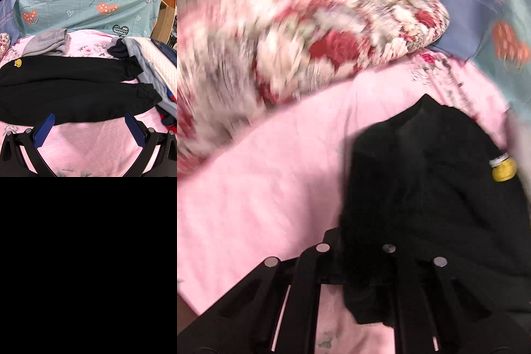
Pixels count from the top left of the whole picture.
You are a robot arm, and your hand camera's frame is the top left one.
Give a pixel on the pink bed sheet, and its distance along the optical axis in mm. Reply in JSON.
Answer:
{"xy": [91, 142], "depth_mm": 166}

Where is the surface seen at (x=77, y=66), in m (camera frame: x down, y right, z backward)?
(-0.089, -0.044, -0.324)

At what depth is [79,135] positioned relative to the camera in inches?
6.89

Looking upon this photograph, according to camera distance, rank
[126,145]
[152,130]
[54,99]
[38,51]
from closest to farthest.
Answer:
1. [152,130]
2. [126,145]
3. [54,99]
4. [38,51]

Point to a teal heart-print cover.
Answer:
(84, 15)

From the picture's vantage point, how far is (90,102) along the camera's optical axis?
0.219 m

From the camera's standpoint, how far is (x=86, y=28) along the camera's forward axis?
20.32 inches

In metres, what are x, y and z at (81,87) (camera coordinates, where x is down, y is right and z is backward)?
(-0.004, -0.021, -0.261)

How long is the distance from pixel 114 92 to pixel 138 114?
0.109m

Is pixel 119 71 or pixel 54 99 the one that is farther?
pixel 119 71

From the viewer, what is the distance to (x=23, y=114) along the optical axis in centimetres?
17.8

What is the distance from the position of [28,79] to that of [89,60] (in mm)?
264

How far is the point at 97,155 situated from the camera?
0.146 metres

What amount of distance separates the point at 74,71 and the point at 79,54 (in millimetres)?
138

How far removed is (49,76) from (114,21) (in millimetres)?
628

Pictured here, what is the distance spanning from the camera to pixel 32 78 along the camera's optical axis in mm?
258

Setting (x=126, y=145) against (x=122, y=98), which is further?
(x=122, y=98)

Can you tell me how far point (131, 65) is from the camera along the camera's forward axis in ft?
1.129

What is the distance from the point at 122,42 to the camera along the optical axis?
0.374 m
